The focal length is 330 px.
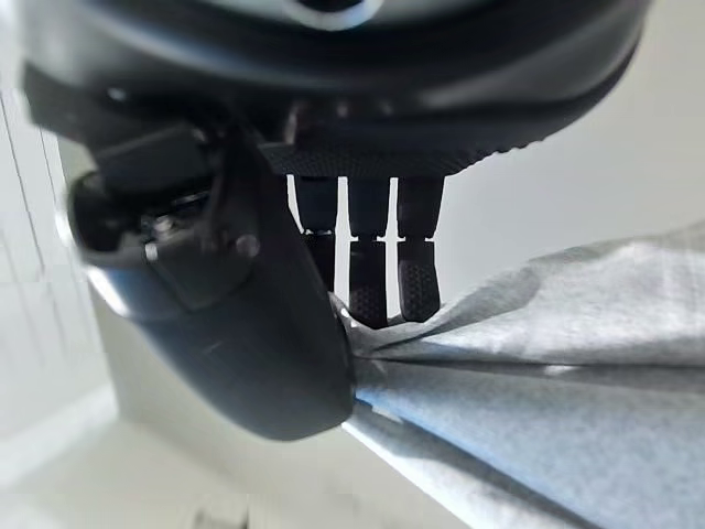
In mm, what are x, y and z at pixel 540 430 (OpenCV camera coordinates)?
(39, 32, 68)

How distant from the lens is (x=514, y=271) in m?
0.087

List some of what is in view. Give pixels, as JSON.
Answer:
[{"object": "garment", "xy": [551, 364]}]

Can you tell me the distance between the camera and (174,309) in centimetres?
6.1

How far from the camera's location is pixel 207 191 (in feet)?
0.181

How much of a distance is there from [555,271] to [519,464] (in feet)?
0.151

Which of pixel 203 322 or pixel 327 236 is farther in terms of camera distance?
pixel 327 236

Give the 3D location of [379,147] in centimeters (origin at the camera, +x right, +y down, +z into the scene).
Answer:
(0.5, -2.4, 6.1)

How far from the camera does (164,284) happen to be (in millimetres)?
57

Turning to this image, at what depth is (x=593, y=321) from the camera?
7.2cm

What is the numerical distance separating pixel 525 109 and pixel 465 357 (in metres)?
0.054

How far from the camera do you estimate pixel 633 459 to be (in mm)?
61

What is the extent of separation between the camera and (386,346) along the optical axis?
0.091m

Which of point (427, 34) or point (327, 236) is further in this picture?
point (327, 236)

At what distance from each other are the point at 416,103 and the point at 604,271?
0.062 m

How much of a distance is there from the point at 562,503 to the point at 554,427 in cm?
1.4

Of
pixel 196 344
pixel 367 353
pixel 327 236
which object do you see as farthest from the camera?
pixel 327 236

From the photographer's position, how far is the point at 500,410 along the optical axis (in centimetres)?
7.2
